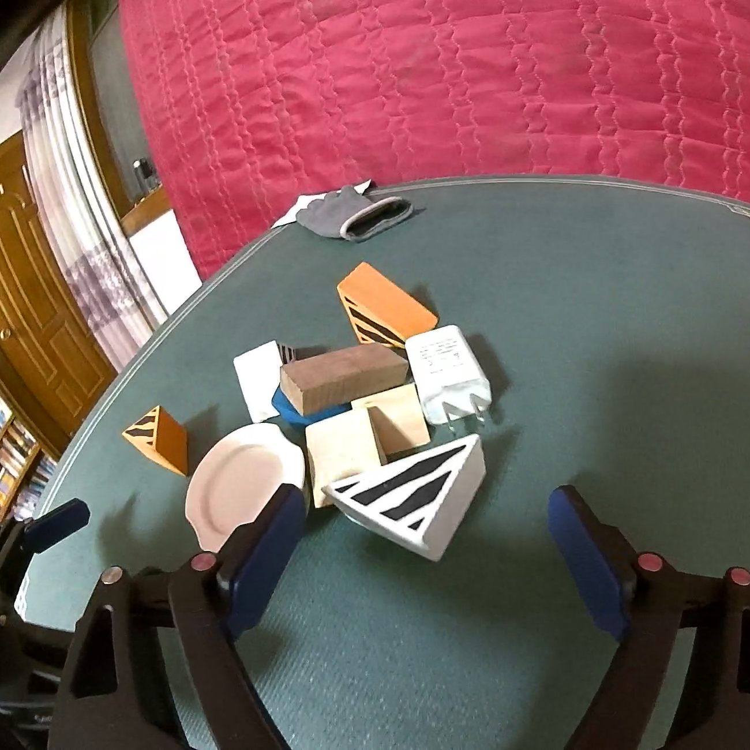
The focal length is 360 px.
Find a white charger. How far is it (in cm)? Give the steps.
Location: (454, 389)
Opposite edges: (417, 387), (481, 369)
Size in the image = √((481 - 417)² + (387 - 369)²) = 66 px
Actual size ≈ 2.8 cm
Distance = focal length × actual size / size in the image = 360 × 2.8 / 66 = 15.3 cm
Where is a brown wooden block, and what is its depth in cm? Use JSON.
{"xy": [342, 376], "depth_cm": 15.7}
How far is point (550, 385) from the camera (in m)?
0.163
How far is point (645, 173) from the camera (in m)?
0.351
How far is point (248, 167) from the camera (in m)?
0.515
